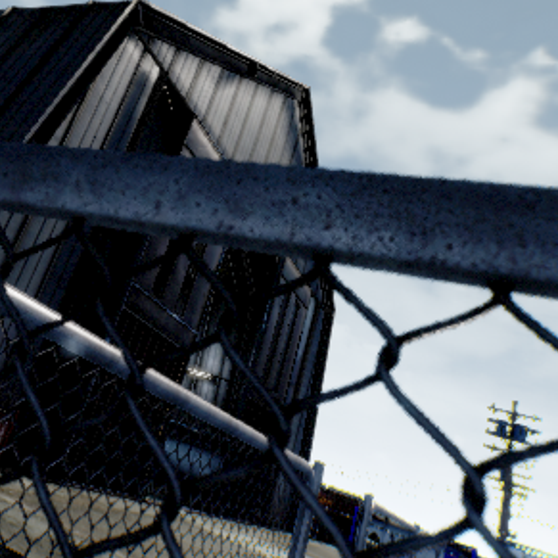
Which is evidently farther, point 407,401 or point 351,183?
point 351,183

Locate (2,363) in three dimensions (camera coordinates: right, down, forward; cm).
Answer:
(-580, 173, 1259)

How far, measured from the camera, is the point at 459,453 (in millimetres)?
370

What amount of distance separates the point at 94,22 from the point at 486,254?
15508 millimetres

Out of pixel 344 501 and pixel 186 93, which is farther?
pixel 344 501

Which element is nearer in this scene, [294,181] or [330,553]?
[294,181]

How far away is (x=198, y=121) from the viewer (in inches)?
710

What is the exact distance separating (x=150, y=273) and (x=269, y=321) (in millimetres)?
9857

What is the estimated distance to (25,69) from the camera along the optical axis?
13197mm

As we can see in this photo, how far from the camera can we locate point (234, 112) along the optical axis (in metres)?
20.6

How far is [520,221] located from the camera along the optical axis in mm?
371

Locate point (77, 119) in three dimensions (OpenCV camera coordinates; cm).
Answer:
(-462, -368, 1324)

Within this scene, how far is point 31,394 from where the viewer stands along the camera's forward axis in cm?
46

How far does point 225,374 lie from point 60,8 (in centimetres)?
2471

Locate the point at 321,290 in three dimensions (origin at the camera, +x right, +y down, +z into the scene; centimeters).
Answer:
(201, 32, 3299)

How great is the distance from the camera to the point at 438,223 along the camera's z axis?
1.27 ft

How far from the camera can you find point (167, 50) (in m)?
16.1

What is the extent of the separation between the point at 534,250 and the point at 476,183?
0.17ft

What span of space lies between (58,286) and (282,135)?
13.8 meters

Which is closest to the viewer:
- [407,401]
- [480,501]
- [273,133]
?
[480,501]

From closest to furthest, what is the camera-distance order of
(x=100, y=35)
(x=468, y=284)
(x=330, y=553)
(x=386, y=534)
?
(x=468, y=284) → (x=100, y=35) → (x=330, y=553) → (x=386, y=534)

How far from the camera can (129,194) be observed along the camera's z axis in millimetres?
467

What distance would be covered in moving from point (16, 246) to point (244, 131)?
11234mm
